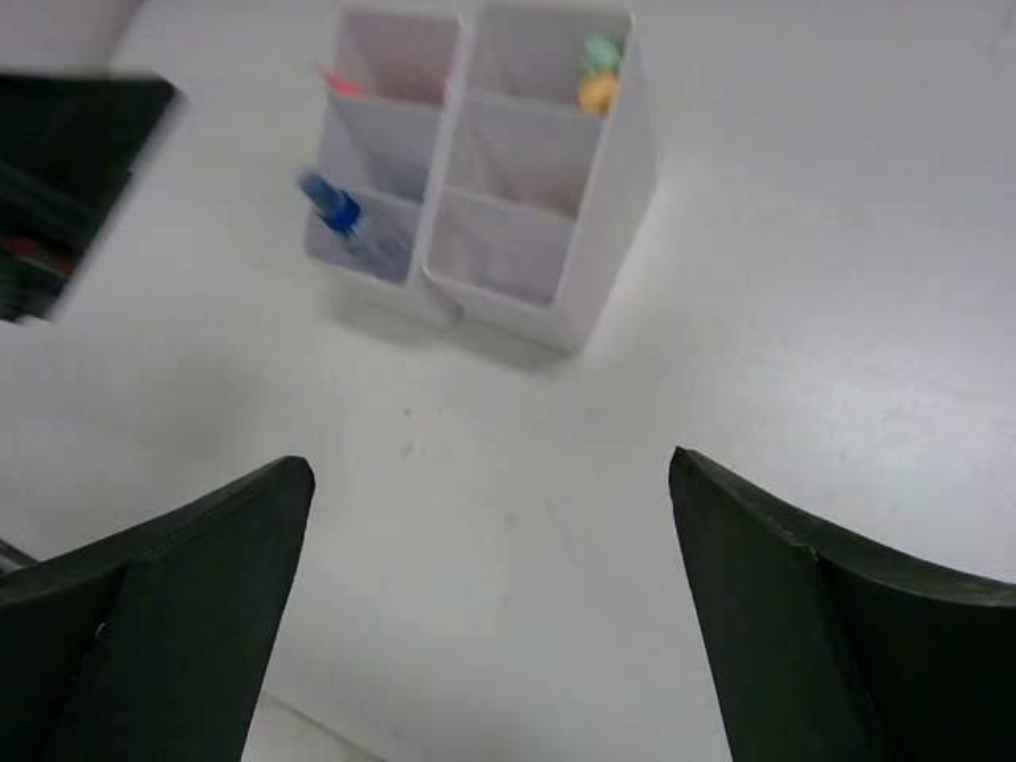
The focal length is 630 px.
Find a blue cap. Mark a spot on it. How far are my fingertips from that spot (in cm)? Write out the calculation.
Where the fingertips would meet: at (489, 466), depth: about 14.9 cm
Blue cap: at (340, 213), depth: about 36.8 cm
Ahead = object depth - fingertip depth = 36.8 - 14.9 = 21.9 cm
Right of the fingertips: about -9.5 cm
Down from the fingertips: about -12.0 cm
Straight-line distance = sqrt(ahead^2 + right^2 + down^2) = sqrt(21.9^2 + (-9.5)^2 + (-12.0)^2) = 26.7 cm
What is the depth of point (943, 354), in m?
0.340
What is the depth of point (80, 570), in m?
0.080
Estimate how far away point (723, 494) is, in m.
0.112
